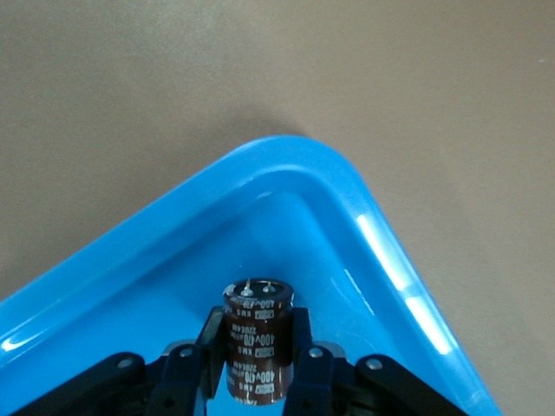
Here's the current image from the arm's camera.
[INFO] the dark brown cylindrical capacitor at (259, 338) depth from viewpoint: 0.134 metres
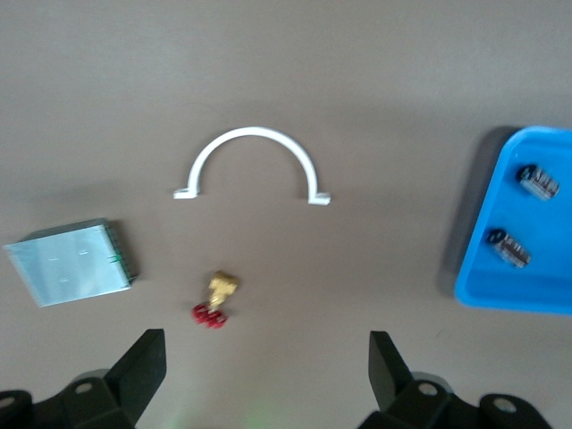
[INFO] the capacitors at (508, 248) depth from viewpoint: 0.482 metres
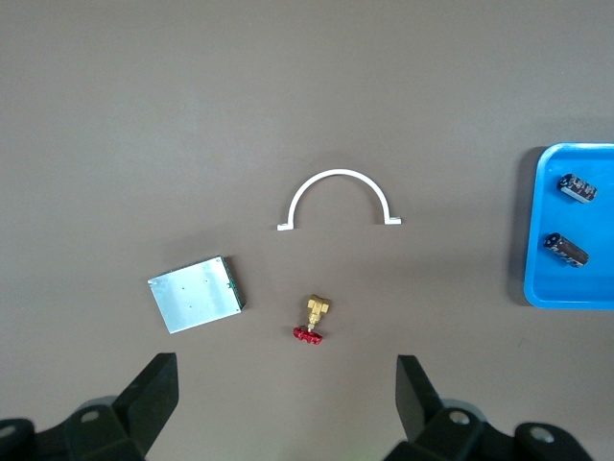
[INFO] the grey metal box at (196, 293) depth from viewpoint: 0.607 metres
